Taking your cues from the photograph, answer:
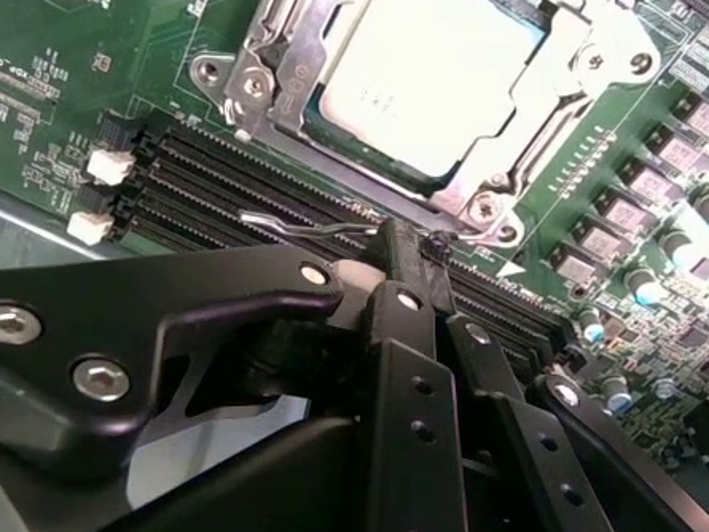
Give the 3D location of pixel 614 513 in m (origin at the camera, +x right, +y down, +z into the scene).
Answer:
(0.042, 0.040, 0.099)

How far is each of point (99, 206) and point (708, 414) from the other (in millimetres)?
205

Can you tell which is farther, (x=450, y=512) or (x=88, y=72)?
(x=88, y=72)

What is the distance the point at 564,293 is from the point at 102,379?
157 millimetres

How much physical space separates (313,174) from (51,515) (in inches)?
5.04

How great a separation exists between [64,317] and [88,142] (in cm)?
11.7

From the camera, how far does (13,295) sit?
0.245 feet

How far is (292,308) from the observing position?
10.2 cm

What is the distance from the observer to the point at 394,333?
10.5cm

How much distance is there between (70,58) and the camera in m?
0.17

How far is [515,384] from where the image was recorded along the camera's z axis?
0.11 metres

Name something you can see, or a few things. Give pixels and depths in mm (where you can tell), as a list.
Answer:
- cpu cover [297,51]: 154 mm
- green motherboard [26,43]: 164 mm
- thin wire locking lever [313,231]

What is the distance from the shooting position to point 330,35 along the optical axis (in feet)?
0.50

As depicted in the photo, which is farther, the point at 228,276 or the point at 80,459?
the point at 228,276

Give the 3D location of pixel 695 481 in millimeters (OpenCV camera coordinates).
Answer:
(121, 77, 218)

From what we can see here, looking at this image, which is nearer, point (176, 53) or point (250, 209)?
point (176, 53)

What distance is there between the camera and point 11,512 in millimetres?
63

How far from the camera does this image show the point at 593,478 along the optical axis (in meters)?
0.10
